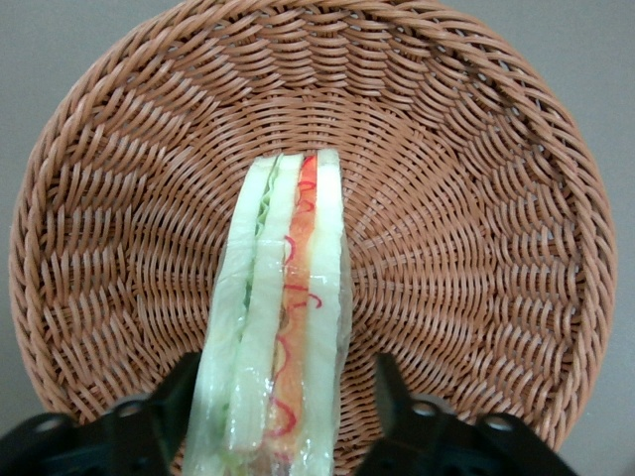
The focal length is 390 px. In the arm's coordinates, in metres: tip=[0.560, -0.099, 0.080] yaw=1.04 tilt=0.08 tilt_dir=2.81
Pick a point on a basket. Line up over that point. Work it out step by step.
Basket: at (481, 240)
Going straight down, the gripper lands at: (291, 366)
Error right in the image ≈ 0.104 m
Error up in the image ≈ 0.047 m
Image right, in the arm's axes = (cos(yaw), sin(yaw)) = (cos(1.04), sin(1.04)) = (0.506, 0.862)
Image up, in the arm's axes = (-sin(yaw), cos(yaw)) = (-0.862, 0.506)
Move = error right * image right + error up * image up = 0.104 * (0.506, 0.862) + 0.047 * (-0.862, 0.506) = (0.012, 0.113) m
Goal = tip + move = (0.560, -0.099) + (0.012, 0.113) = (0.572, 0.014) m
Distance to move = sqrt(0.012^2 + 0.113^2) = 0.114 m
Already lined up (within 0.02 m)? 0.114 >= 0.02, so no
